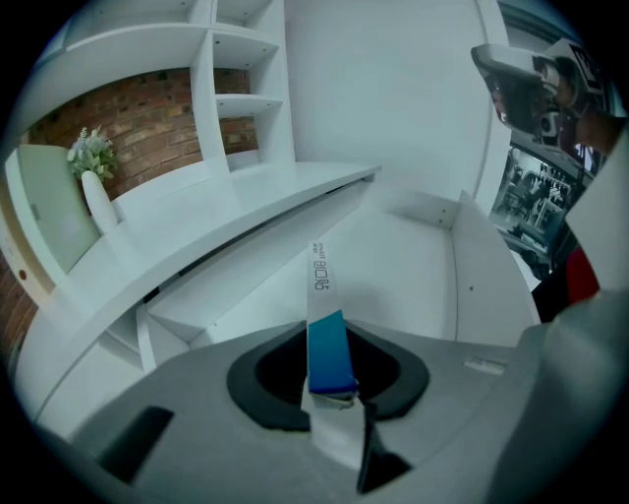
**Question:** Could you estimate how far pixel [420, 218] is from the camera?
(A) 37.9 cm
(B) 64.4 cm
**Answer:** (A)

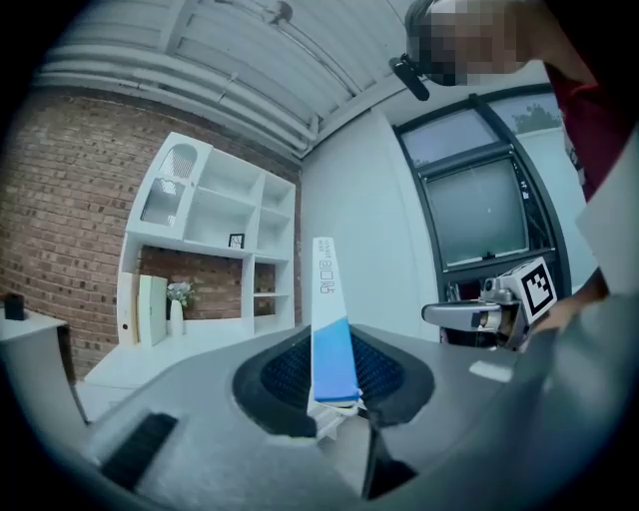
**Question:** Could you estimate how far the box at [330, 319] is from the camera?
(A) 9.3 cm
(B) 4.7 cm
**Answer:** (A)

